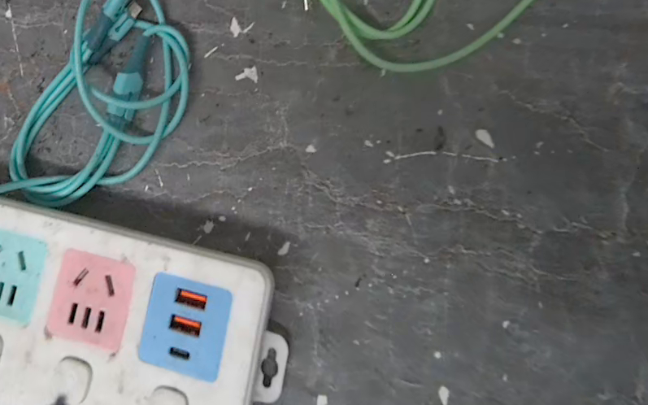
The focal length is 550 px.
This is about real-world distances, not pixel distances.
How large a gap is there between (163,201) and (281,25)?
10.1cm

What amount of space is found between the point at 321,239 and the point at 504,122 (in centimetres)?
9.7

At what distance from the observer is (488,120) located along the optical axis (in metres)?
0.27

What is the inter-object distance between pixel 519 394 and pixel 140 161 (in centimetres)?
18.9

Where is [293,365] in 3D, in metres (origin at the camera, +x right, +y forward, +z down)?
(-0.016, 0.255, 0.066)

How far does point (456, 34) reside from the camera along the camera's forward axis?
270 mm

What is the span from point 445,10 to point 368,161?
7.8cm

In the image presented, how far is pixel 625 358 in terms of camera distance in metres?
0.26

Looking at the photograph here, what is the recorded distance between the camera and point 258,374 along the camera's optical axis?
230 millimetres

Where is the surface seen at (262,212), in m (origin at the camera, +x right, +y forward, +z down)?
(-0.031, 0.259, 0.004)

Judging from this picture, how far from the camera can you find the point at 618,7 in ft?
0.90

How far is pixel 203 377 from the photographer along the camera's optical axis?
223mm

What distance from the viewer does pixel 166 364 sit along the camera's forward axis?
222 mm

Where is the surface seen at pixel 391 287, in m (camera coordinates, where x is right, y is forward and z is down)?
(0.026, 0.259, 0.033)

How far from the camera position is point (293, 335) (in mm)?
256

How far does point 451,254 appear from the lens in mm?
262

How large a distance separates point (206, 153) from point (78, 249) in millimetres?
73

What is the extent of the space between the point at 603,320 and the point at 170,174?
194mm
